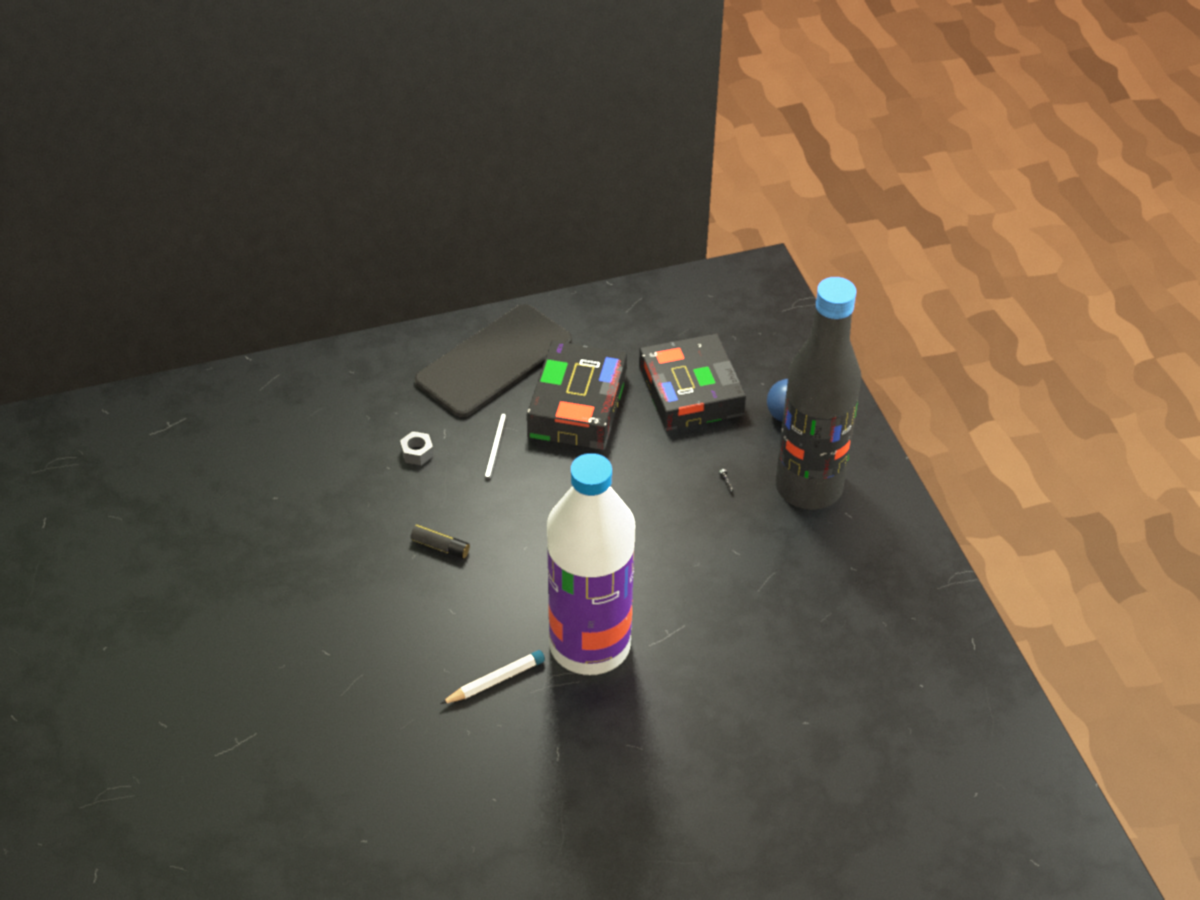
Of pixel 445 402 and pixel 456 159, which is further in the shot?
pixel 456 159

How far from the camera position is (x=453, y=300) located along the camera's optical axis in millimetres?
2051

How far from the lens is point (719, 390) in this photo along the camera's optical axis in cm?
164.3

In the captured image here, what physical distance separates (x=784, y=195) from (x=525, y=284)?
1.23m

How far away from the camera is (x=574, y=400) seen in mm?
1627

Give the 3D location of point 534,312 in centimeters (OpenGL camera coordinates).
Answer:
(-6.3, 13.1, -173.7)

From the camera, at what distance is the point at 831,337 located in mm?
1451

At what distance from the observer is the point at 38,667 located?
146.4 centimetres

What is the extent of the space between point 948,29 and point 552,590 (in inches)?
95.71

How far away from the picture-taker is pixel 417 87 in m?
1.83

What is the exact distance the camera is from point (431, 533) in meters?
1.54

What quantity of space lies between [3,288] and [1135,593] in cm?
161.2

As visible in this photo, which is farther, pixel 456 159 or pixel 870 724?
pixel 456 159

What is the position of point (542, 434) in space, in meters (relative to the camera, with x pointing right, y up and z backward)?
(-0.052, 0.014, -1.631)

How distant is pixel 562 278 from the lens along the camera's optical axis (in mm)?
2079

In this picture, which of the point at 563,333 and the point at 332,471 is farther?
the point at 563,333

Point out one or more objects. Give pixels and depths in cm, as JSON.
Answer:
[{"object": "bottle", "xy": [590, 571], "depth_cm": 136.5}]

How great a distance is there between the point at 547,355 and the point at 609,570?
349 mm
